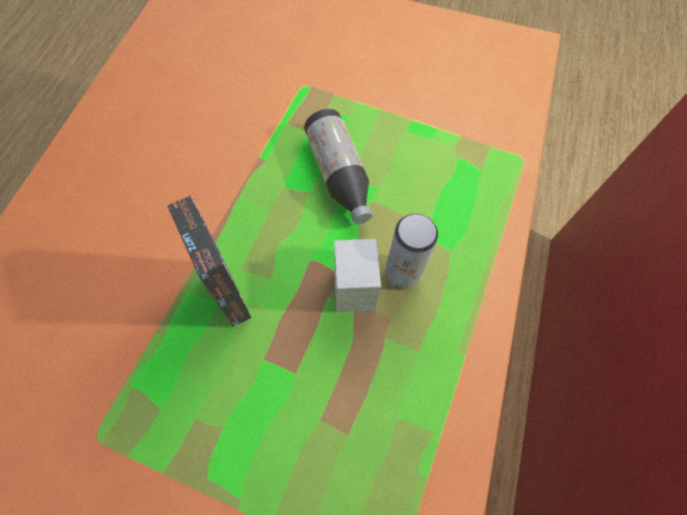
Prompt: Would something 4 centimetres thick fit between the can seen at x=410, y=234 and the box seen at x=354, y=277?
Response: no

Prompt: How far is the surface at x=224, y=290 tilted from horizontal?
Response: 90°

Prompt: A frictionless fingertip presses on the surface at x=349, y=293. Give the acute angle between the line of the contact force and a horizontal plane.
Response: 1°

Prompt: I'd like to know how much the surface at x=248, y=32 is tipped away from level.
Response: 0°

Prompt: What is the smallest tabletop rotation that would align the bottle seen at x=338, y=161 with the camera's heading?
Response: 22°

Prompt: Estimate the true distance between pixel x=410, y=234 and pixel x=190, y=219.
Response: 25 centimetres

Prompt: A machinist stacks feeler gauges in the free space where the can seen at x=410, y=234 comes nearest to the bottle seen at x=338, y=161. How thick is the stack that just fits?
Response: 6 centimetres

